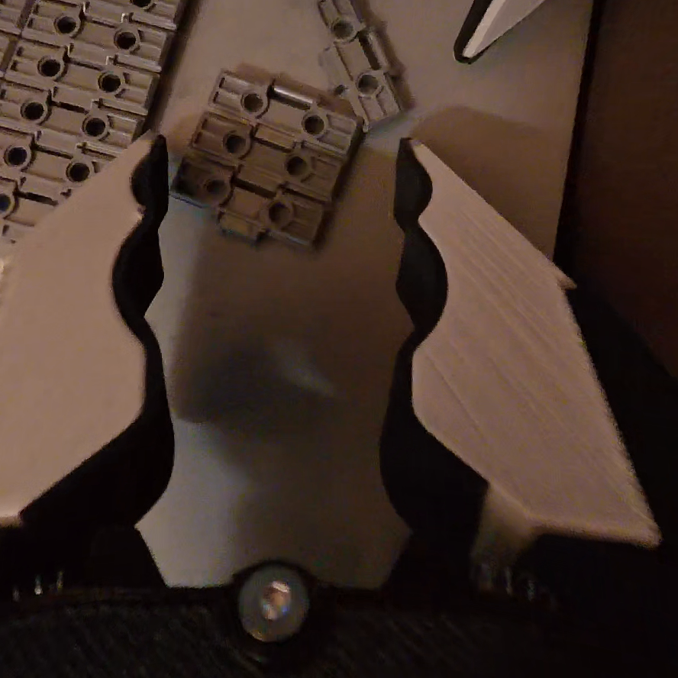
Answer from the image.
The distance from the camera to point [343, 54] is 14.9 centimeters.
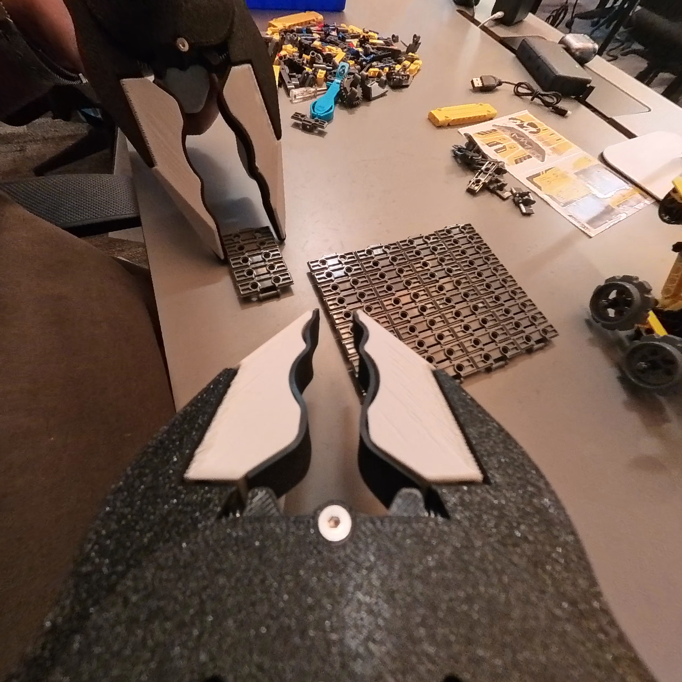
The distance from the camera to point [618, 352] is 21.5 centimeters.
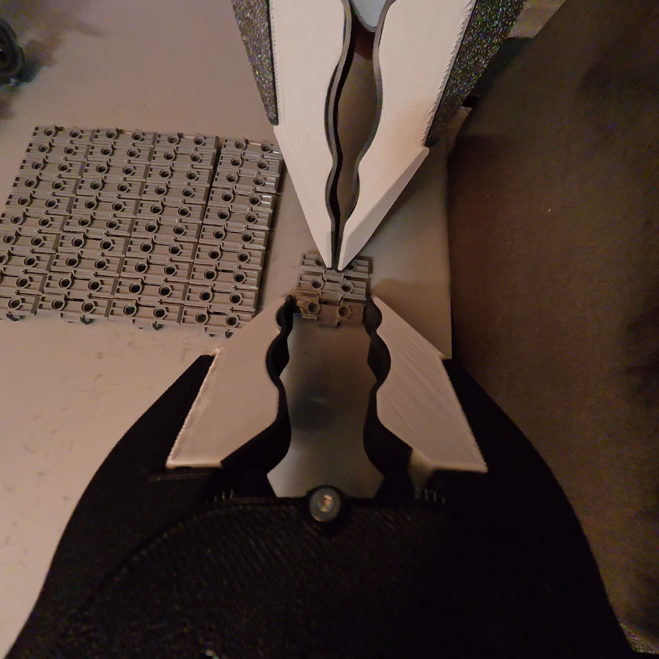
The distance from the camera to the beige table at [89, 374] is 14.5 centimeters.
